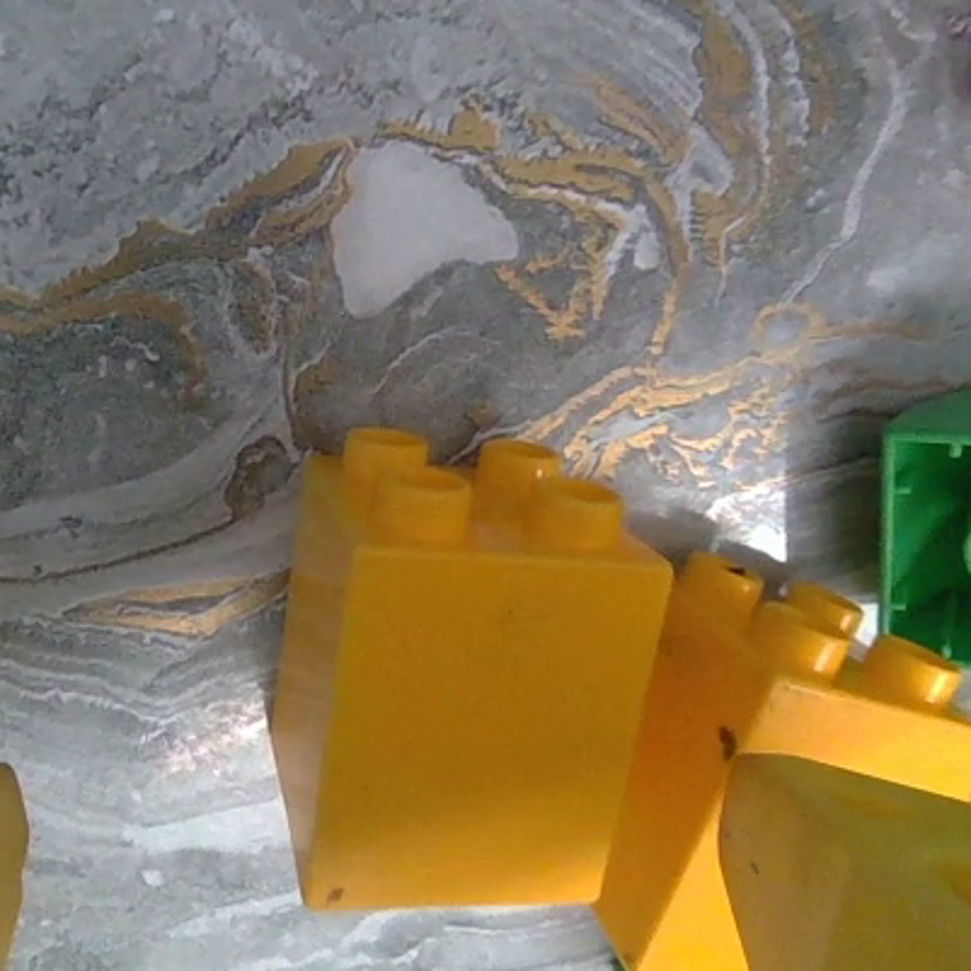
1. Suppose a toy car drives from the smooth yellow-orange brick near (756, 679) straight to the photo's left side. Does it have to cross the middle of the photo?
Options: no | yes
yes
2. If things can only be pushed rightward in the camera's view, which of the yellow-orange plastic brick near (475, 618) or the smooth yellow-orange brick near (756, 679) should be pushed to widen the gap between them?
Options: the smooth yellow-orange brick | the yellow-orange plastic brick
the smooth yellow-orange brick
